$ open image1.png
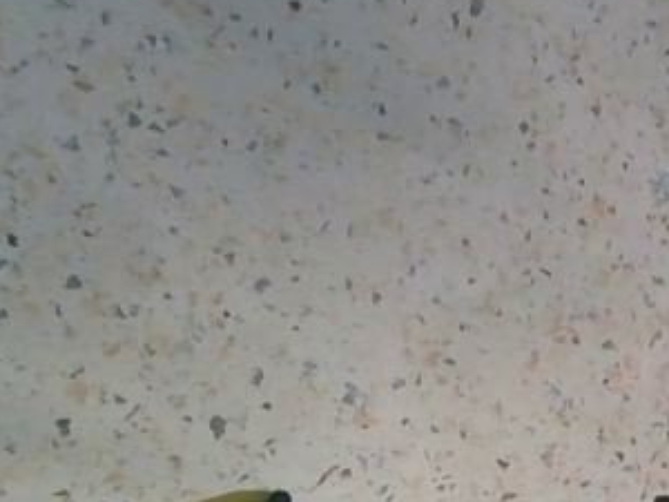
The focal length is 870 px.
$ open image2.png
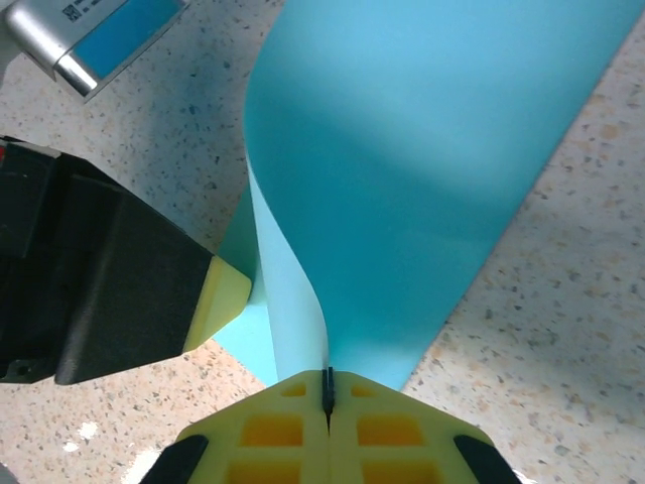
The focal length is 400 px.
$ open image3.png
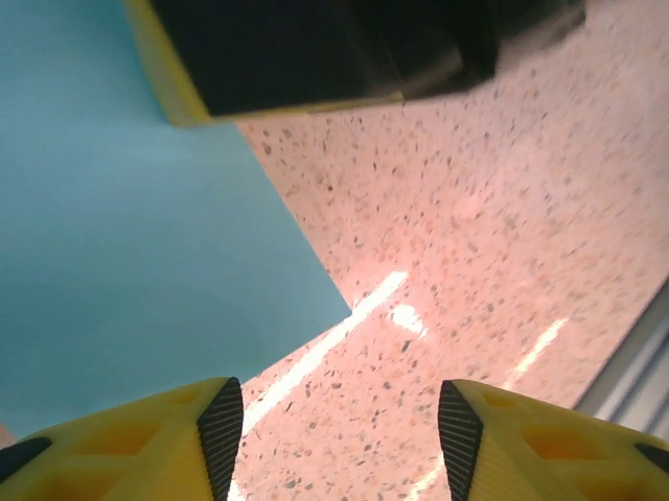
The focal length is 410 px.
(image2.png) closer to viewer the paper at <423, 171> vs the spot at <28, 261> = the spot at <28, 261>
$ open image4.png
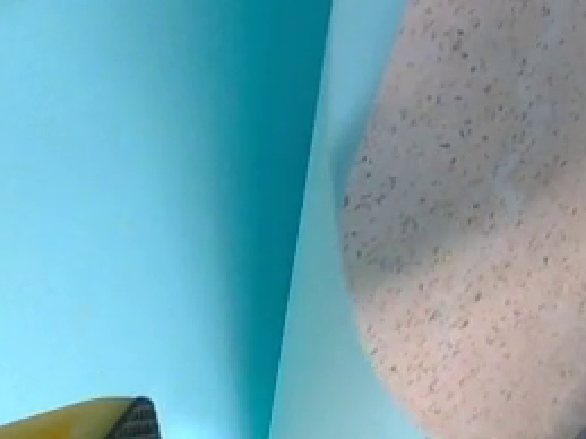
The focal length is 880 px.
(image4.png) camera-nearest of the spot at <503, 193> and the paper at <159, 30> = the paper at <159, 30>
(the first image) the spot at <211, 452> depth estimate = 177 millimeters
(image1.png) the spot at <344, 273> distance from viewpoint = 184 millimeters
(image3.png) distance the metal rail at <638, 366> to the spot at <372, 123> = 213 millimeters
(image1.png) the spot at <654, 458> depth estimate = 204 millimeters
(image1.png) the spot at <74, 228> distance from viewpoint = 170 millimeters
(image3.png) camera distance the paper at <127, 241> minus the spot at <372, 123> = -42 millimeters
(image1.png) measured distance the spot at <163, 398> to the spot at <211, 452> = 14 millimeters
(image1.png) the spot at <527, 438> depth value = 195 millimeters
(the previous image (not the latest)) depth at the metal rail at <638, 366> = 235 millimeters
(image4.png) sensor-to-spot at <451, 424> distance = 340 millimeters
